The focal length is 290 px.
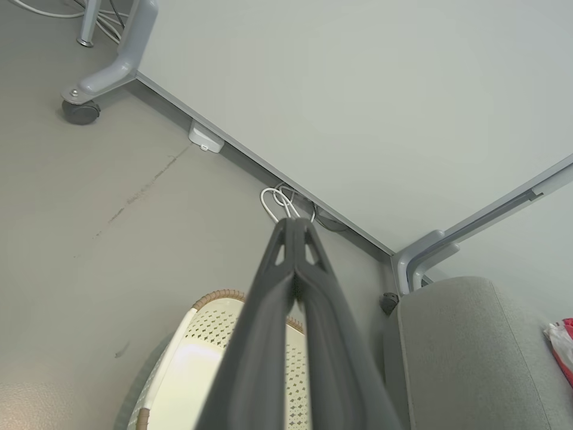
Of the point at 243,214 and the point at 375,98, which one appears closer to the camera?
the point at 375,98

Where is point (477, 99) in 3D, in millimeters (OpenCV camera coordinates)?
(425, -257, 610)

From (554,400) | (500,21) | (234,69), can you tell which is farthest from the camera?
(234,69)

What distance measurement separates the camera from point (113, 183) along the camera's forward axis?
59.3 centimetres

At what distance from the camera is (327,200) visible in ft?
2.846

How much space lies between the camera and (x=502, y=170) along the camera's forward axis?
70.5cm

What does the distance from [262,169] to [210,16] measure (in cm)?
42.8

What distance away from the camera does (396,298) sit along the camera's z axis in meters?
0.873

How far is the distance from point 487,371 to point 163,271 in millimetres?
593

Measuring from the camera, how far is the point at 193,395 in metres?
0.451

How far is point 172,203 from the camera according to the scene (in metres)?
0.650

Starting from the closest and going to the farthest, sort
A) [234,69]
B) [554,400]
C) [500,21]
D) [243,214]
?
[554,400]
[500,21]
[234,69]
[243,214]

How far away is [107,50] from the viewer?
0.808 m

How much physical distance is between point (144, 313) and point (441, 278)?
3.045 ft

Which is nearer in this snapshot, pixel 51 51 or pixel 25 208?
pixel 25 208

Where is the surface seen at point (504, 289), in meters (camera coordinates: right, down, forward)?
(0.464, 0.160, 0.590)

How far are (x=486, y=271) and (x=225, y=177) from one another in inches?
35.19

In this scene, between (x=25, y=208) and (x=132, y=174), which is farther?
(x=132, y=174)

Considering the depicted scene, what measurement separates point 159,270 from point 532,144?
0.872 metres

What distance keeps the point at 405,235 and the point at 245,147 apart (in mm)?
556

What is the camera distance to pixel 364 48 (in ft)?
1.933

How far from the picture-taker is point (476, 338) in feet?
1.699

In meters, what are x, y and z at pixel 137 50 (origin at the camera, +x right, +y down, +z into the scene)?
(-0.343, -0.380, 0.669)
